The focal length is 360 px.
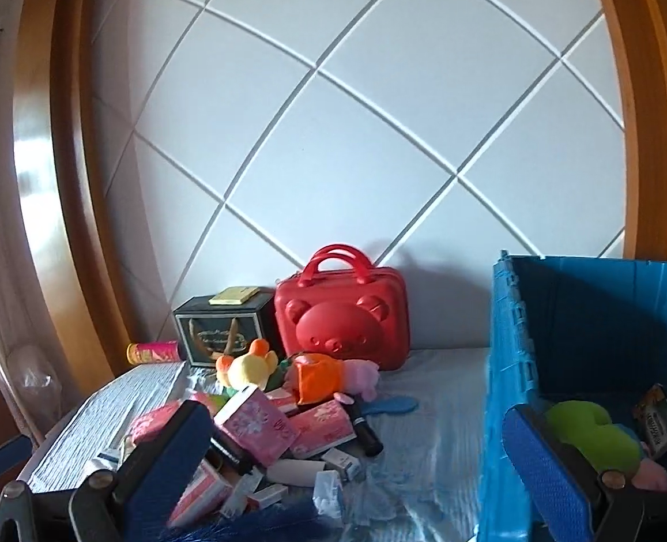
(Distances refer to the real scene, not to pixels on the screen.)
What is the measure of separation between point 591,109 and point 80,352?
1772 mm

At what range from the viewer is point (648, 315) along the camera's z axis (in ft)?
1.609

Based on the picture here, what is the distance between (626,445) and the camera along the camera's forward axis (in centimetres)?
25.9

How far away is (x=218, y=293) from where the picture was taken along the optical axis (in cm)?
101.8

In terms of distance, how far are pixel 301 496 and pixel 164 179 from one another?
900mm

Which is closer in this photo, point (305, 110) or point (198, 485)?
point (198, 485)

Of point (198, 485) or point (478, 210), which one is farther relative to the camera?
point (478, 210)

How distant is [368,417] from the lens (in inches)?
26.20

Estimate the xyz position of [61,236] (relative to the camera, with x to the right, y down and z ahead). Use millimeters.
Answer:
(-893, -137, 910)

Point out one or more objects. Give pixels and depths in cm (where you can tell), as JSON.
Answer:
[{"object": "blue crate", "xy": [643, 350], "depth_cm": 50.4}, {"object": "blue feather duster", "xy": [234, 533], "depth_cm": 37.3}, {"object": "green plush", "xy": [588, 434], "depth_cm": 30.9}, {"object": "red bear-face case", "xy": [343, 319], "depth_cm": 74.9}, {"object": "dark gift box", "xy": [221, 336], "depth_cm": 89.0}, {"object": "small packet", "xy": [657, 422]}]

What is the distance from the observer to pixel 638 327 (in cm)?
50.4

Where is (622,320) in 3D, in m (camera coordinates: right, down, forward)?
(0.561, 0.084, 0.518)

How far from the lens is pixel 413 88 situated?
73.0cm

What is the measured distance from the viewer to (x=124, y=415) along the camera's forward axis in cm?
75.3

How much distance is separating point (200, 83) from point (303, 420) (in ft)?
2.876

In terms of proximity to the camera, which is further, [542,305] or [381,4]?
[381,4]

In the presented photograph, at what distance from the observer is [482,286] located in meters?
0.832

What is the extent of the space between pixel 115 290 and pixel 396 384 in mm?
905
